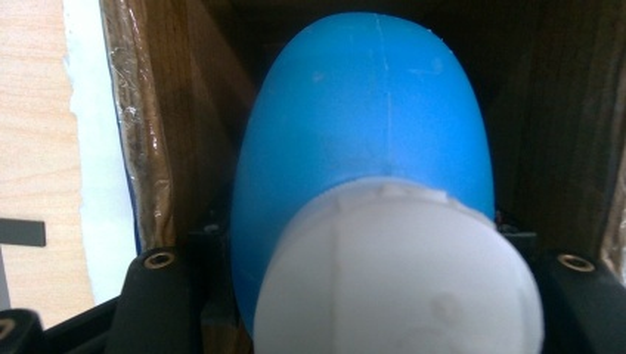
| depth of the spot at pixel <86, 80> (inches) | 8.8 |
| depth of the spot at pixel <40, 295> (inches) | 10.4 |
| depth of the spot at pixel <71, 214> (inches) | 9.9 |
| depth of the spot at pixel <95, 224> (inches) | 9.4 |
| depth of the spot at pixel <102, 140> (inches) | 9.0 |
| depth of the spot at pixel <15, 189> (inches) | 9.8 |
